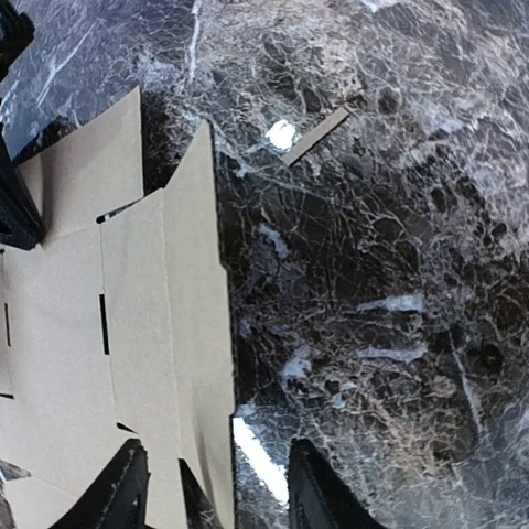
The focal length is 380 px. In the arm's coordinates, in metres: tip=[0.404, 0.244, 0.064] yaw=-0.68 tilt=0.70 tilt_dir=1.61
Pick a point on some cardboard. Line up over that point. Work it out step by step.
Cardboard: pixel (99, 327)
Spot straight below the gripper: (281, 408)
Offset right in the image ≈ -0.096 m
Offset up in the image ≈ 0.027 m
Image right, in the arm's axes = (cos(yaw), sin(yaw)) = (cos(-0.68), sin(-0.68)) = (0.778, -0.629)
Image up, in the arm's axes = (-sin(yaw), cos(yaw)) = (0.629, 0.778)
Move = offset right * image right + offset up * image up = -0.096 * (0.778, -0.629) + 0.027 * (0.629, 0.778) = (-0.058, 0.081) m
Target = tip + move = (0.404, 0.244) + (-0.058, 0.081) = (0.346, 0.325) m
Distance to move = sqrt((-0.058)^2 + 0.081^2) = 0.100 m
Already lined up (within 0.02 m)? 0.100 >= 0.02, so no
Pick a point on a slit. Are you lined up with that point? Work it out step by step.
Slit: pixel (101, 297)
Spot straight below the gripper: (281, 408)
Offset right in the image ≈ -0.094 m
Offset up in the image ≈ 0.042 m
Image right, in the arm's axes = (cos(yaw), sin(yaw)) = (cos(-0.68), sin(-0.68)) = (0.778, -0.629)
Image up, in the arm's axes = (-sin(yaw), cos(yaw)) = (0.629, 0.778)
Move = offset right * image right + offset up * image up = -0.094 * (0.778, -0.629) + 0.042 * (0.629, 0.778) = (-0.047, 0.092) m
Target = tip + move = (0.404, 0.244) + (-0.047, 0.092) = (0.357, 0.336) m
Distance to move = sqrt((-0.047)^2 + 0.092^2) = 0.103 m
Lined up (within 0.02 m)? 0.103 >= 0.02, so no
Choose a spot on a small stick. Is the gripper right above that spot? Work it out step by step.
Small stick: pixel (334, 120)
Spot straight below the gripper: (281, 408)
Offset right in the image ≈ 0.024 m
Offset up in the image ≈ 0.106 m
Image right, in the arm's axes = (cos(yaw), sin(yaw)) = (cos(-0.68), sin(-0.68)) = (0.778, -0.629)
Image up, in the arm's axes = (-sin(yaw), cos(yaw)) = (0.629, 0.778)
Move = offset right * image right + offset up * image up = 0.024 * (0.778, -0.629) + 0.106 * (0.629, 0.778) = (0.085, 0.067) m
Target = tip + move = (0.404, 0.244) + (0.085, 0.067) = (0.489, 0.311) m
Distance to move = sqrt(0.085^2 + 0.067^2) = 0.108 m
Lined up (within 0.02 m)? 0.108 >= 0.02, so no
